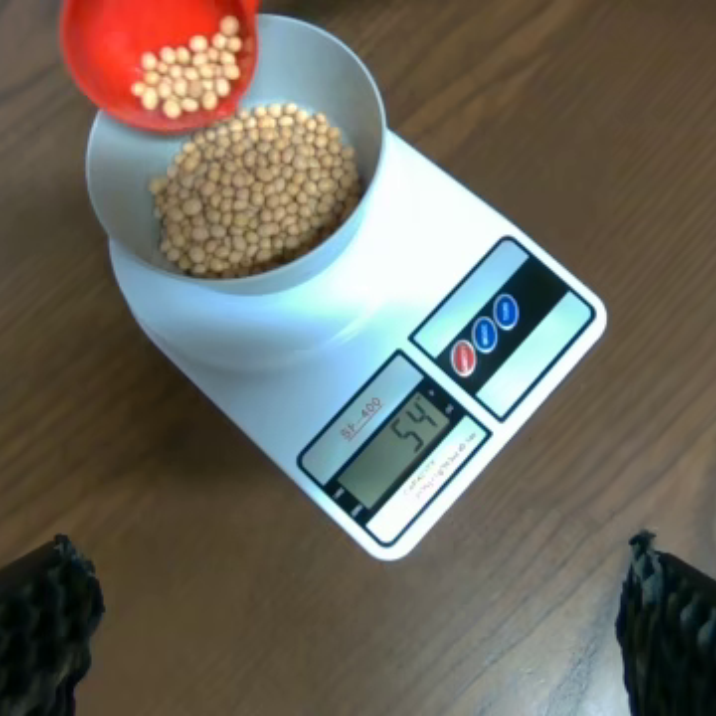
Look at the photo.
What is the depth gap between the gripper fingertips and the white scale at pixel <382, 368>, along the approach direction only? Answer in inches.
7.3

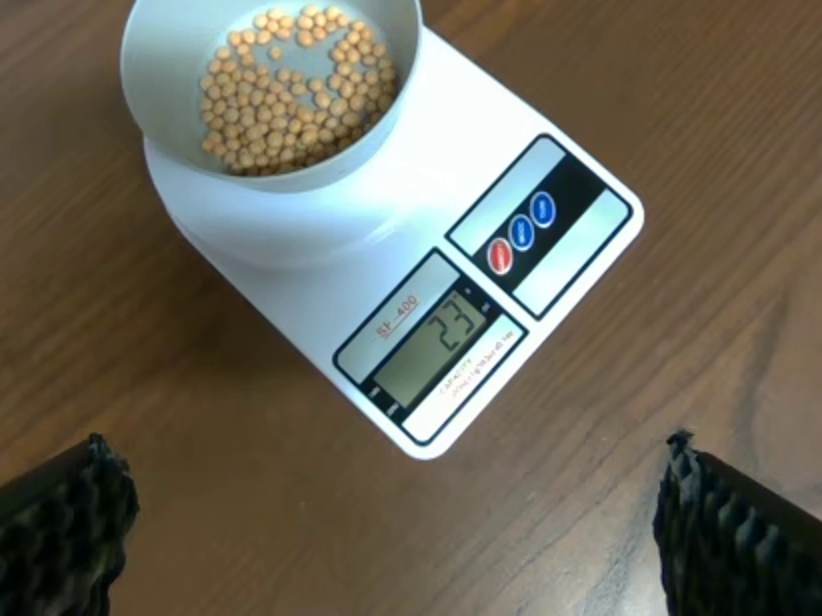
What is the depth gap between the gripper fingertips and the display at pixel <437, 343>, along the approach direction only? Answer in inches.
6.5

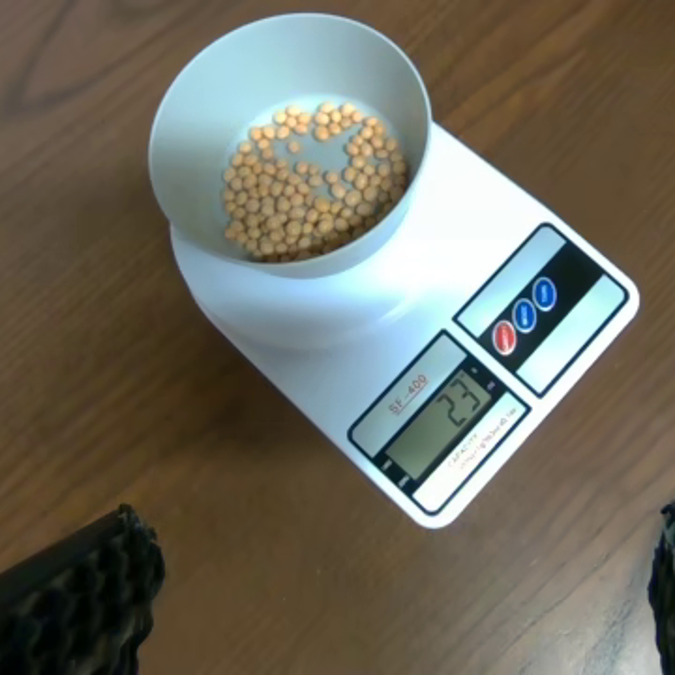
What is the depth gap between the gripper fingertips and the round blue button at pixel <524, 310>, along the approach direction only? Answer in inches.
7.7

